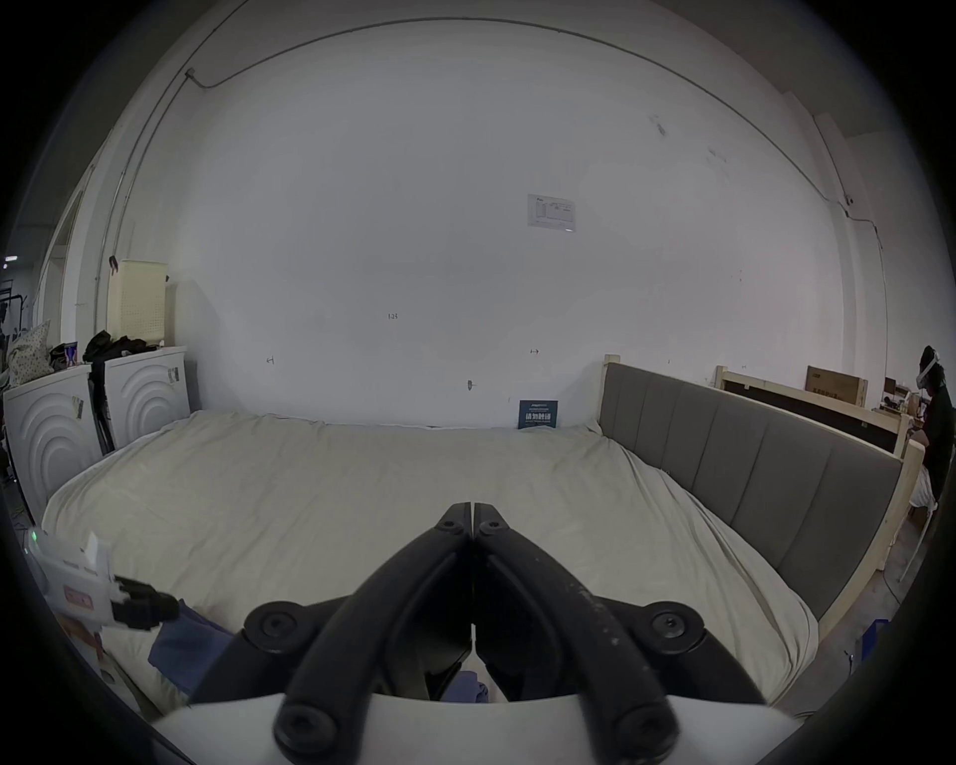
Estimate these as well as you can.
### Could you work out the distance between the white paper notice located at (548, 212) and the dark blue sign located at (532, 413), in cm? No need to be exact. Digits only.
91

